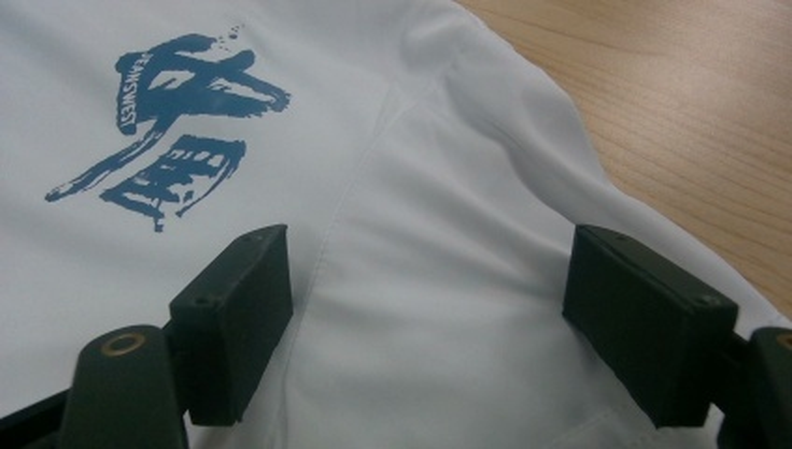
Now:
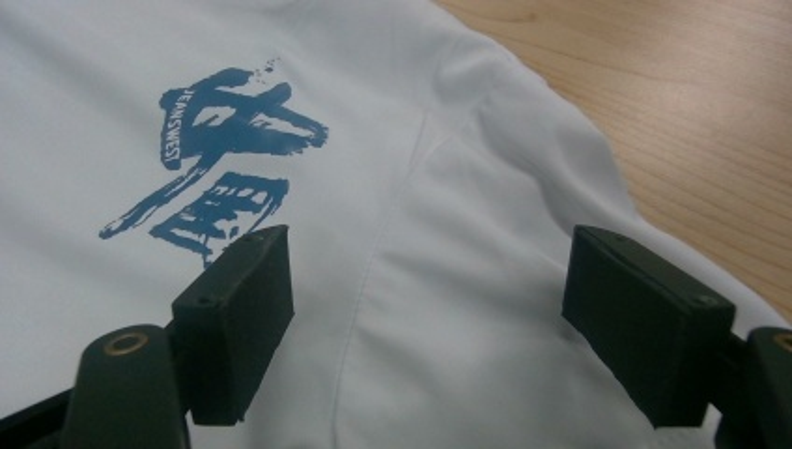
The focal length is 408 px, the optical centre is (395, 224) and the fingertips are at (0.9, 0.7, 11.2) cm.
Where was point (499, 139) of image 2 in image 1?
[466, 104]
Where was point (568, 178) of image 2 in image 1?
[537, 142]
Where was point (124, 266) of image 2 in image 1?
[73, 231]
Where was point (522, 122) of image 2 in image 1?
[486, 89]
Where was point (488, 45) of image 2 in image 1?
[456, 10]
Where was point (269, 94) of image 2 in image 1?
[232, 60]
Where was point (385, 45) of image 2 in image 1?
[353, 13]
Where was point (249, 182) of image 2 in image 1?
[205, 145]
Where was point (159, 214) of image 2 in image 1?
[112, 178]
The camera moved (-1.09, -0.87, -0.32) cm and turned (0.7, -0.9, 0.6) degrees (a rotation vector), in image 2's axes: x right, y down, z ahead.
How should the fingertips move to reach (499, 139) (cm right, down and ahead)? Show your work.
Same point in image 1: (466, 104)
Lens distortion: small
With the camera's turn undone = (466, 104) rotated by (-0.7, 0.9, -0.6) degrees = (471, 108)
Parallax in y = 108 - 139 = -31 px
Pixels from centre = 108 - 224 = -116 px
Depth = (focal length * move down - pixels from centre * move ahead) / parallax = (408 * (-0.87) - (-116) * (-0.32)) / (-31) = (-354.96 - 37.12) / (-31) = -392.08 / (-31) = 12.6 cm
Right of the camera = (x - centre x) * depth / focal length = (499 - 395) * 12.6 / 408 = 3.2 cm
Down from the camera = (y - centre y) * depth / focal length = (139 - 224) * 12.6 / 408 = -2.6 cm
Offset = (right, down, depth) - fingertips = (3.2, -2.6, 12.6) - (0.9, 0.7, 11.2) = (2.3, -3.3, 1.4) cm
Would the fingertips close on that exact spot? no
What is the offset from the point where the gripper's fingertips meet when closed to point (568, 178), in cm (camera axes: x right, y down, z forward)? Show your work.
Same point in image 1: (537, 142)
Lens distortion: small
With the camera's turn undone = (537, 142) rotated by (-0.7, 0.9, -0.6) degrees = (543, 145)
Parallax in y = 145 - 178 = -33 px
Pixels from centre = 145 - 224 = -79 px
Depth = (focal length * move down - pixels from centre * move ahead) / parallax = (408 * (-0.87) - (-79) * (-0.32)) / (-33) = (-354.96 - 25.28) / (-33) = -380.24 / (-33) = 11.5 cm
Right of the camera = (x - centre x) * depth / focal length = (568 - 395) * 11.5 / 408 = 4.9 cm
Down from the camera = (y - centre y) * depth / focal length = (178 - 224) * 11.5 / 408 = -1.3 cm
Offset = (right, down, depth) - fingertips = (4.9, -1.3, 11.5) - (0.9, 0.7, 11.2) = (4.0, -2.0, 0.3) cm
Would the fingertips close on that exact spot? maybe
